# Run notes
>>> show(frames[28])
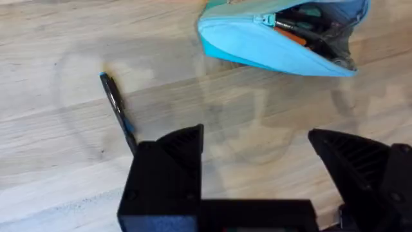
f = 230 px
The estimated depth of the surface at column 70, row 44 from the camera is 31 cm.
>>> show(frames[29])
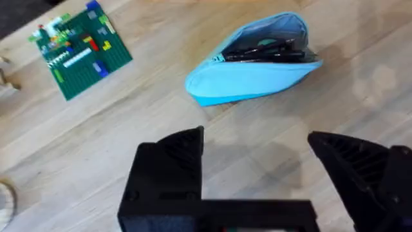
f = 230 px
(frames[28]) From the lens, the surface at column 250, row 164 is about 41 cm away.
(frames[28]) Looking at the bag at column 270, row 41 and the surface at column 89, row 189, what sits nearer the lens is the bag at column 270, row 41.
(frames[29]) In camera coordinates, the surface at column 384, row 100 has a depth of 43 cm.
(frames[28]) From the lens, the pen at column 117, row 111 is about 33 cm away.
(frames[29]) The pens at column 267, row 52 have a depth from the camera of 43 cm.
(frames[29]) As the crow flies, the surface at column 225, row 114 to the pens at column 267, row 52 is 14 cm.
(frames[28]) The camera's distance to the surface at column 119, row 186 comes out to 36 cm.
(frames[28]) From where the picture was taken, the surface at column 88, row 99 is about 33 cm away.
